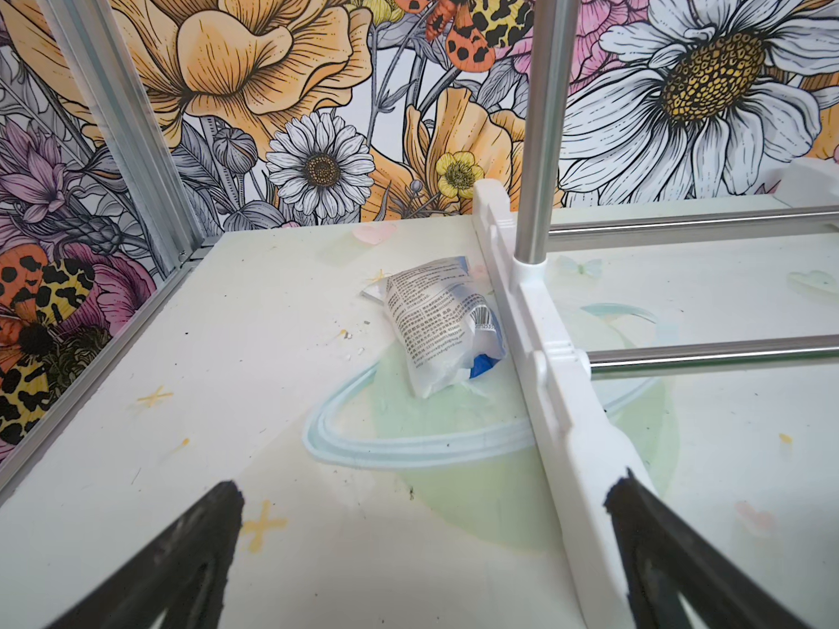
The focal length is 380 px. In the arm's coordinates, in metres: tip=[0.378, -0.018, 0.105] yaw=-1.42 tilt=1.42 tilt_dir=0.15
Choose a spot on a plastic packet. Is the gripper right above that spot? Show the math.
Plastic packet: at (444, 320)
Going straight down, the gripper lands: below the picture
Gap right in the picture ~ 0.006 m
Gap up in the picture ~ 0.158 m
Picture right, in the arm's axes = (cos(yaw), sin(yaw)) = (cos(-1.42), sin(-1.42)) = (0.150, -0.989)
Picture up, in the arm's axes = (-sin(yaw), cos(yaw)) = (0.989, 0.150)
Move = gap right * picture right + gap up * picture up = 0.006 * (0.150, -0.989) + 0.158 * (0.989, 0.150) = (0.157, 0.018) m
Target = tip + move = (0.378, -0.018) + (0.157, 0.018) = (0.535, 0.000) m
Distance to move = sqrt(0.157**2 + 0.018**2) = 0.158 m
Lined up (within 0.02 m)? 0.158 >= 0.02, so no
